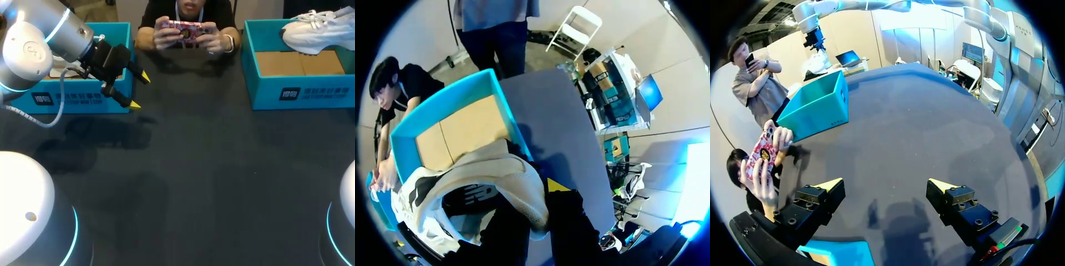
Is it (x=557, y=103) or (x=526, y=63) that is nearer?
(x=557, y=103)

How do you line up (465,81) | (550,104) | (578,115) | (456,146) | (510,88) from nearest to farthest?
1. (465,81)
2. (456,146)
3. (510,88)
4. (550,104)
5. (578,115)

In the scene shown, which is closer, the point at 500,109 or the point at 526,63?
the point at 500,109

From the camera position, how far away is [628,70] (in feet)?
2.476

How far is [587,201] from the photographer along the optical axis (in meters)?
0.428

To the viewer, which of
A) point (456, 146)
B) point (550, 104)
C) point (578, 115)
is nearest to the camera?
point (456, 146)

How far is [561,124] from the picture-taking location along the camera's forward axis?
1.368 ft

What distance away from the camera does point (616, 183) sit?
3.963 ft

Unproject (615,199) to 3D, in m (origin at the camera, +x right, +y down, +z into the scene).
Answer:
(1.061, 0.905, 1.232)

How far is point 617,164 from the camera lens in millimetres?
1466

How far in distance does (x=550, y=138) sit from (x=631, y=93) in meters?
0.929

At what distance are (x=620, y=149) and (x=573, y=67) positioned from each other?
1379 millimetres

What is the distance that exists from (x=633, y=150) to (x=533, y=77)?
6.248 feet

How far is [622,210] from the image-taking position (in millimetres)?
1165

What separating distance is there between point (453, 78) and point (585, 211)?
5.419 feet

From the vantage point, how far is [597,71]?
3.118 feet

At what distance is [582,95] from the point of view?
49.71 inches

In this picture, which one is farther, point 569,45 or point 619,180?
point 569,45

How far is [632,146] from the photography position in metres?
1.456

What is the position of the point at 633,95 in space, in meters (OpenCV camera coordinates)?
(0.817, -0.356, 0.734)

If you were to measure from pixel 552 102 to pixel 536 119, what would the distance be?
87 mm

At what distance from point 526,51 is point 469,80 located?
1.444m

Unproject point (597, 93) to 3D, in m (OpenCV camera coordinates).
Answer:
(0.632, -0.472, 1.132)
